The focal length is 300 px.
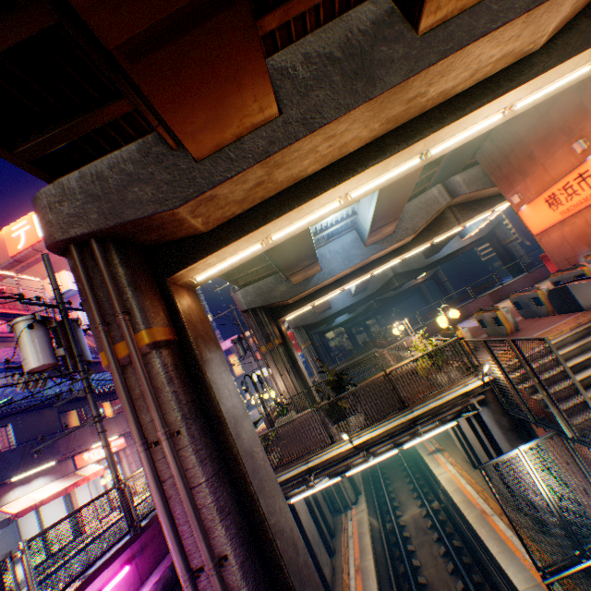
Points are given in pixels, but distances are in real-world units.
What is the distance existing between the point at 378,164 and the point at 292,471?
9363 millimetres

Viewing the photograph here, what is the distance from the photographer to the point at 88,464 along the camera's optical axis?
17.7 metres

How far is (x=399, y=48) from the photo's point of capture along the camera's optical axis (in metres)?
6.25

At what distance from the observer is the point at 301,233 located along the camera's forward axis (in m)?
13.0

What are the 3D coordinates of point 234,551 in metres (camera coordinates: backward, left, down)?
(-5.81, 1.21, 5.04)

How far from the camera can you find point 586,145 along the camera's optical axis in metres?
11.5

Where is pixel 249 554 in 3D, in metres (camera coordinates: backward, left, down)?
(-6.01, 0.93, 5.27)

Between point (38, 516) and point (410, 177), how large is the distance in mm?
24282

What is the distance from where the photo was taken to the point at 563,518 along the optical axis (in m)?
6.66

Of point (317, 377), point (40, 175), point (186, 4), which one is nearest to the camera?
point (186, 4)

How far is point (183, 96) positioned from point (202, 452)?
6919 millimetres

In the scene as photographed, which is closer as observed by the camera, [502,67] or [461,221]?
[502,67]

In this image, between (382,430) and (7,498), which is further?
(7,498)

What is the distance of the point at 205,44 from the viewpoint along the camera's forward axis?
459 cm

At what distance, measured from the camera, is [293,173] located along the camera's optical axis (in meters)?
7.21

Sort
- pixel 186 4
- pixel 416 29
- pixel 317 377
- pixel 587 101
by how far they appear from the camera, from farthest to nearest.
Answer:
1. pixel 317 377
2. pixel 587 101
3. pixel 416 29
4. pixel 186 4

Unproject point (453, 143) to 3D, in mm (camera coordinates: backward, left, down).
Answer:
(-8375, -4488, -4305)

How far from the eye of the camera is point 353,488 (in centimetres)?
1886

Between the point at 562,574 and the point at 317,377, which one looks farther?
the point at 317,377

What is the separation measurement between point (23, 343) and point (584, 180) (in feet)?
68.7

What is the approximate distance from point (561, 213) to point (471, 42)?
466 inches

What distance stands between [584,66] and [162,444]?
13923 millimetres

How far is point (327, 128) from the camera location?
6332mm
